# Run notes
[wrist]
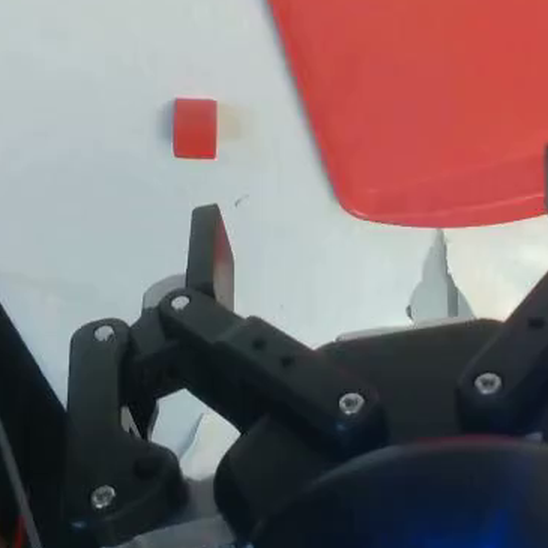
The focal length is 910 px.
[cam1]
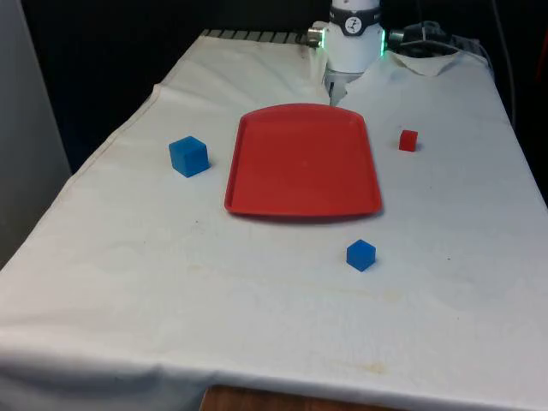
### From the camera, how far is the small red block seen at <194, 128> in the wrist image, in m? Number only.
0.603

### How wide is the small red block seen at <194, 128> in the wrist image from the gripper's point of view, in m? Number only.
0.029

